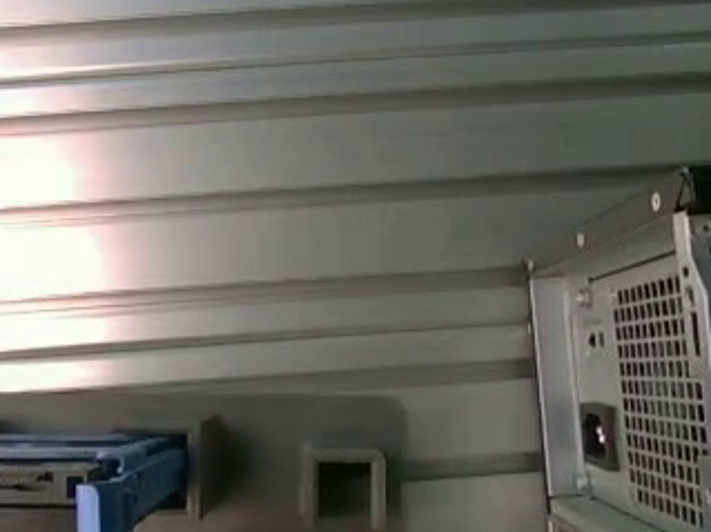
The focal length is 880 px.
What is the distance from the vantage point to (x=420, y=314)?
1.241ft

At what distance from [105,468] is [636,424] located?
0.579 ft

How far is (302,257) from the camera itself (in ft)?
1.245

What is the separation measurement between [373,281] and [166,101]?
11.9cm

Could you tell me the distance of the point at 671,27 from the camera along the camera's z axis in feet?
1.301

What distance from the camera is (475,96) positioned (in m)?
0.390

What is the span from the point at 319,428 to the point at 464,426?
0.203 ft

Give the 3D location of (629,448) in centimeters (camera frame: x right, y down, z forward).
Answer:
(9.5, 6.4, 30.4)

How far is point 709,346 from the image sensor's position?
205mm

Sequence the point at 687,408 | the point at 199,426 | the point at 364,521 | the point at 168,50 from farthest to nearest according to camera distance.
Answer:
the point at 168,50 > the point at 364,521 > the point at 199,426 > the point at 687,408

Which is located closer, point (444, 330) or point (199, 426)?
point (199, 426)

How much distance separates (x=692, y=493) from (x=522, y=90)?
0.198 m

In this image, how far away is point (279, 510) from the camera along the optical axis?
0.361 m

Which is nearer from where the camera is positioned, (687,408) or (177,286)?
(687,408)

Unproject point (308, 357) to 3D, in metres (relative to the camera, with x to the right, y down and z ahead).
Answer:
(-0.020, 0.039, 0.375)

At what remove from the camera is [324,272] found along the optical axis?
379 millimetres

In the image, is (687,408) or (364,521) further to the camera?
(364,521)

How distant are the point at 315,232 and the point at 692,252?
195mm

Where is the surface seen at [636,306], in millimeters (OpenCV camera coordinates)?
(93, 13, 291)

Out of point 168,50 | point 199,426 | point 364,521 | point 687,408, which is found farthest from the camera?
point 168,50

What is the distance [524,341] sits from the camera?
0.378 metres

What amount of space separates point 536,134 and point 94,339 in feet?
0.688

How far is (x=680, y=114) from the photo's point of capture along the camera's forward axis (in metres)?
0.392
